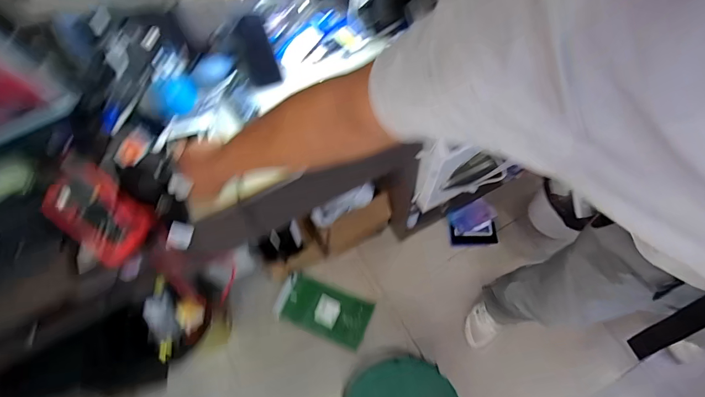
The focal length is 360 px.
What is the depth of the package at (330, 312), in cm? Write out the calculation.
Edge pixels: (280, 290), (366, 327)
True size ≈ 34.5 cm
Apparent size = √((366 - 280)² + (327 - 290)²) = 94 px
Depth = focal length × true size / apparent size = 360 × 34.5 / 94 = 132.1 cm
